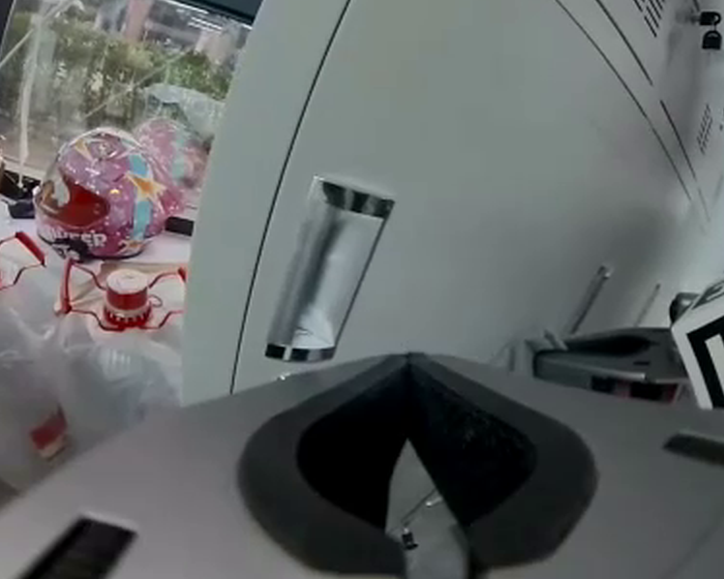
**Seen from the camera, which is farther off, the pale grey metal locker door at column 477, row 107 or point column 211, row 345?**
point column 211, row 345

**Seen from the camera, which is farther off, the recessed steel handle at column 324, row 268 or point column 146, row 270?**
point column 146, row 270

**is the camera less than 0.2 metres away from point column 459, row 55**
Yes

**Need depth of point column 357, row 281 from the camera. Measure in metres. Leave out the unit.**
0.160

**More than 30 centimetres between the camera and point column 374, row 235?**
No

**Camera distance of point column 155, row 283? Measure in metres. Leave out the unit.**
0.472

